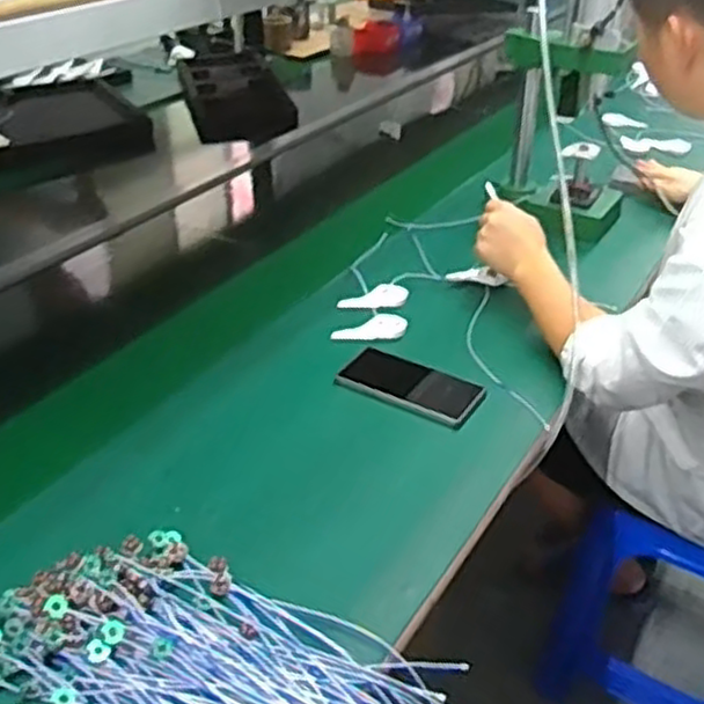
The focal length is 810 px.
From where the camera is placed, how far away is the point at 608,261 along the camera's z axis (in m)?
1.247

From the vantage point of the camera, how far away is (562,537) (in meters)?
1.340

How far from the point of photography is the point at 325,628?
67.8 centimetres

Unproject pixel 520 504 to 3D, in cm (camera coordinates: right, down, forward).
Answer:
(28.6, 25.8, 137.9)

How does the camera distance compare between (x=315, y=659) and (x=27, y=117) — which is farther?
(x=27, y=117)

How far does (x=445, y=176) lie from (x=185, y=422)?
0.773 m

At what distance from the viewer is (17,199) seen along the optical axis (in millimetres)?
2198

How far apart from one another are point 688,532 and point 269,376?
0.601 m

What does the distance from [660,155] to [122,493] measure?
1260mm

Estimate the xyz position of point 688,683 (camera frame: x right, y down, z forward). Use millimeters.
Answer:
(622, 613, 1504)

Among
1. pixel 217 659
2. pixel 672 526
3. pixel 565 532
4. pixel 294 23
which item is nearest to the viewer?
pixel 217 659

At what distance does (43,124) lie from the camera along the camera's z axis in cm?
162.2

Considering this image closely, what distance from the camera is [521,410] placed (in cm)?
90.9

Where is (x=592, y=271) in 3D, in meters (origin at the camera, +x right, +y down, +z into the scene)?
(0.367, -0.123, 1.229)

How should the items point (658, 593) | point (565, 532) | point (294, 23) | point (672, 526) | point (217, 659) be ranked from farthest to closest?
point (294, 23), point (658, 593), point (565, 532), point (672, 526), point (217, 659)

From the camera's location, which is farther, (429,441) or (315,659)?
(429,441)

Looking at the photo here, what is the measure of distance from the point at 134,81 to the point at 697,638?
5.884 ft

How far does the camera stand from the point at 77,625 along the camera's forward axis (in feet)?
2.148

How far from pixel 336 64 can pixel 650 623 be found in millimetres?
1672

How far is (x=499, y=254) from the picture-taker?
41.37 inches

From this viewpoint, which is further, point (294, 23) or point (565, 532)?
point (294, 23)

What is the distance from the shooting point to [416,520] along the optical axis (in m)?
0.787

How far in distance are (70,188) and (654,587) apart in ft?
5.968
